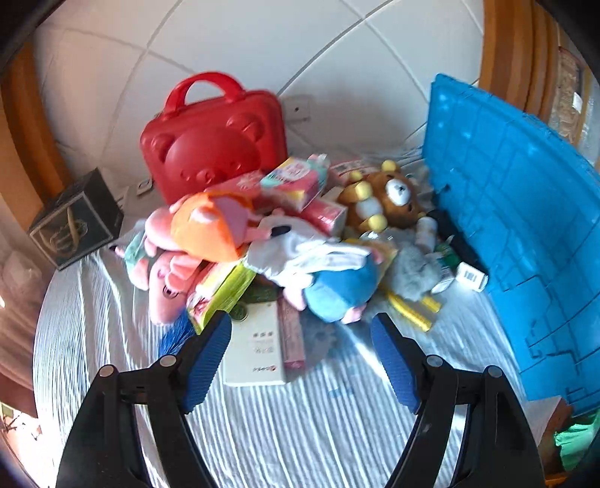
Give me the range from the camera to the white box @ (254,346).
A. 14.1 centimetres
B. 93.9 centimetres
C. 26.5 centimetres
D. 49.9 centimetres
C.
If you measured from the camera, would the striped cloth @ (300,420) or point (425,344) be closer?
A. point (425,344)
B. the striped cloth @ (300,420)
B.
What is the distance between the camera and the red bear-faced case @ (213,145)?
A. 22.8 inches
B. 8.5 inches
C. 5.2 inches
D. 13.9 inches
D.
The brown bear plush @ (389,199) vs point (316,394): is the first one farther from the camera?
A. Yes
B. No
A.
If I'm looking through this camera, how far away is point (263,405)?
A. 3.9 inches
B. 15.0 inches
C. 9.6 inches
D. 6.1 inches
C.
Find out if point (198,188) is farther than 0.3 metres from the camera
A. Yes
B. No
A.
